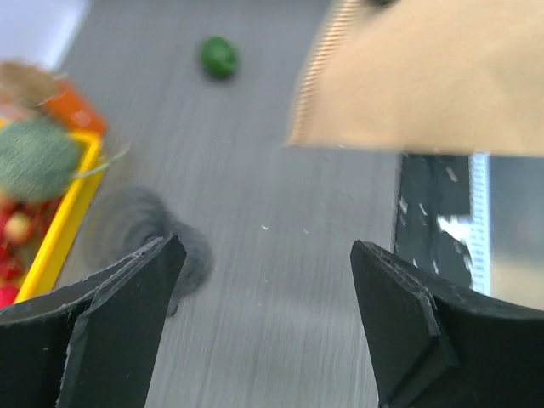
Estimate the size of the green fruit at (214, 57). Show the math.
Actual size ≈ 6.6 cm
Opposite edges: (201, 57), (237, 57)
Apparent size = 237 - 201 = 36 px
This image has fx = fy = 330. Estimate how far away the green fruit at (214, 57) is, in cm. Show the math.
Depth = focal length · actual size / apparent size = 330 · 6.6 / 36 = 60.5 cm
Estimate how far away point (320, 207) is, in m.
0.52
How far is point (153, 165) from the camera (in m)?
0.58
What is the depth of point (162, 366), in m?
0.46
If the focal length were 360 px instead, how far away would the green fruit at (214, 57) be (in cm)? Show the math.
Depth = focal length · actual size / apparent size = 360 · 6.6 / 36 = 66.0 cm
